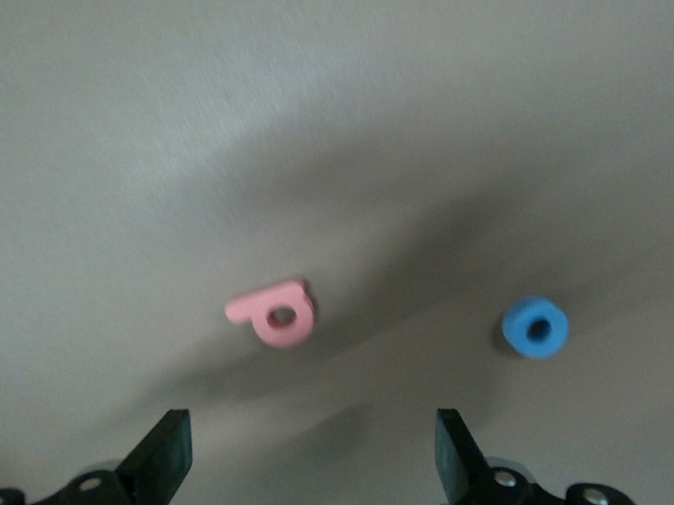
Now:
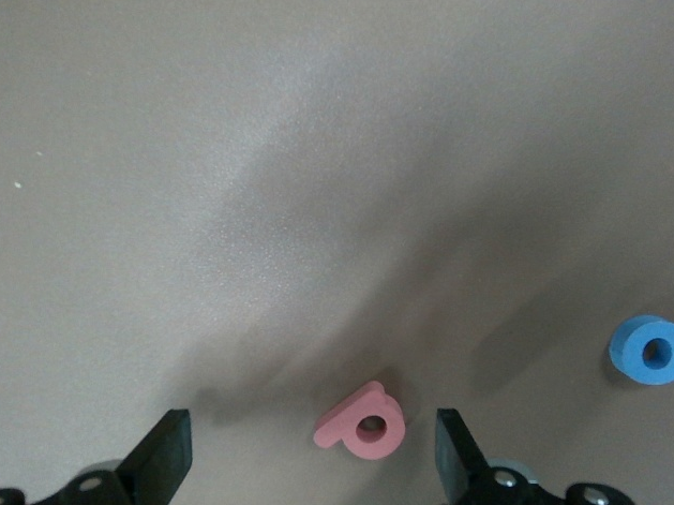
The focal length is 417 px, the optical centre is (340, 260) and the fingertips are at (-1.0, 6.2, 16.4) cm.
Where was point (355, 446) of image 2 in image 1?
[261, 328]
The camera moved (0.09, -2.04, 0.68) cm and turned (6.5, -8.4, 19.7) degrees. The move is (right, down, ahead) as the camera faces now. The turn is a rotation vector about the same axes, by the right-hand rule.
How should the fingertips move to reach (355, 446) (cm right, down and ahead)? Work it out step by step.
Same point in image 1: (261, 328)
Lens distortion: small
With the camera's turn undone = (261, 328) rotated by (-6.5, 8.4, -19.7) degrees = (357, 388)
Shift in y = 388 - 446 = -58 px
Pixels from centre = 388 - 260 = 128 px
Depth = (focal length * move down - pixels from centre * move ahead) / shift = (417 * (-2.04) - 128 * 0.68) / (-58) = (-850.68 - 87.04) / (-58) = -937.72 / (-58) = 16.2 cm
Right of the camera = (x - centre x) * depth / focal length = (355 - 340) * 16.2 / 417 = 0.6 cm
Down from the camera = (y - centre y) * depth / focal length = (446 - 260) * 16.2 / 417 = 7.2 cm
From the fingertips = (right, down, depth) - fingertips = (0.6, 7.2, 16.2) - (-1.0, 6.2, 16.4) = (1.6, 1.0, -0.2) cm
Between the fingers? maybe
